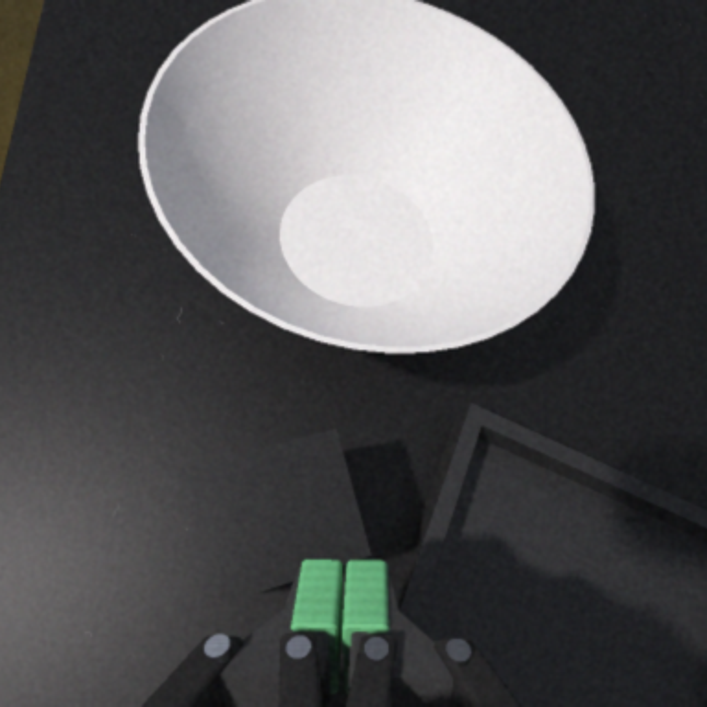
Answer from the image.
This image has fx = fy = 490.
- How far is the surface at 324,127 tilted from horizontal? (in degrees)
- About 52°.
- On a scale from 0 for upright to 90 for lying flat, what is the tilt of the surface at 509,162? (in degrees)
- About 36°.
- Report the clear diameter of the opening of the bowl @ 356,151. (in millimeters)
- About 163 mm.
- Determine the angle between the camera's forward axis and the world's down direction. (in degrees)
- About 23°.
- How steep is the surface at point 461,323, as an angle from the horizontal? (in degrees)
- About 55°.
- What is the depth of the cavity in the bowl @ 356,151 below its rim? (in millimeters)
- About 60 mm.
